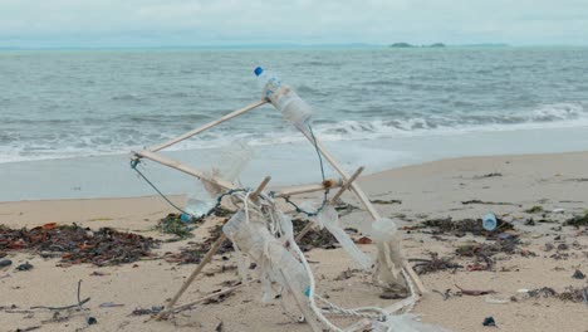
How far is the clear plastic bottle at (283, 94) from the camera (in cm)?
361.5
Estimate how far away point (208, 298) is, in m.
3.72
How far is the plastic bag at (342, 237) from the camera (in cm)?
352.5
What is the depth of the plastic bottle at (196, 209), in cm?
315.0
